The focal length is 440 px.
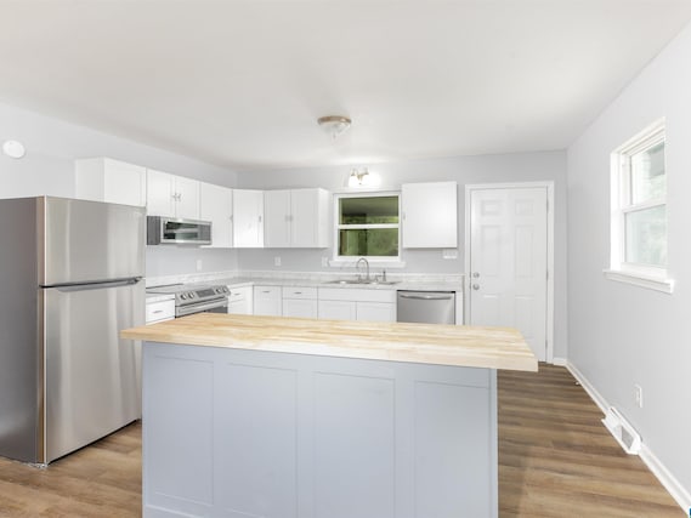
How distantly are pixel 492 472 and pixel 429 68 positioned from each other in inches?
85.9

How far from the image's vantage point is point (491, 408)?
65.7 inches

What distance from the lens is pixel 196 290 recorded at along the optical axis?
424cm

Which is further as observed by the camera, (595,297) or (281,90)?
(595,297)

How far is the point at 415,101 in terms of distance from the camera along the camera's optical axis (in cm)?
322

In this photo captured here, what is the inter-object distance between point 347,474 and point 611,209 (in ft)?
9.18

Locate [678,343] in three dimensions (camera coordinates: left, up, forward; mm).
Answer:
(-1707, -437, 2310)

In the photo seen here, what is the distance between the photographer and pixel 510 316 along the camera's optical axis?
16.7 feet

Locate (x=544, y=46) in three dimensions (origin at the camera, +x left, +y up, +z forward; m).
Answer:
(-1.07, 1.14, 2.39)

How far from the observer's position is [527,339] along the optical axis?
199 inches

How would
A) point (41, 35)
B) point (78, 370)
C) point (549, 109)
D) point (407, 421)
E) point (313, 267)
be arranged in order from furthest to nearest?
point (313, 267) → point (549, 109) → point (78, 370) → point (41, 35) → point (407, 421)

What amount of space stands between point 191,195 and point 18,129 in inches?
65.4

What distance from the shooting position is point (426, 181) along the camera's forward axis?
17.6ft

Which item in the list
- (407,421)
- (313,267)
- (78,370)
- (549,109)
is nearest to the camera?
(407,421)

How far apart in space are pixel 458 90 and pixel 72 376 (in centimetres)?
320

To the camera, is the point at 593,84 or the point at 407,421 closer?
the point at 407,421

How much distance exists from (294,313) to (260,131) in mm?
2216

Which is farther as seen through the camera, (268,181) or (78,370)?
(268,181)

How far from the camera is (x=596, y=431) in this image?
3.19 metres

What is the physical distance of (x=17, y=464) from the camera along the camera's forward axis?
2.67 m

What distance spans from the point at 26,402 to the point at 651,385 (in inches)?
150

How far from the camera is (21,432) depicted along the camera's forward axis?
2666 millimetres

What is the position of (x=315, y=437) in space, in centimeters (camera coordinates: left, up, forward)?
(13, -76, 185)
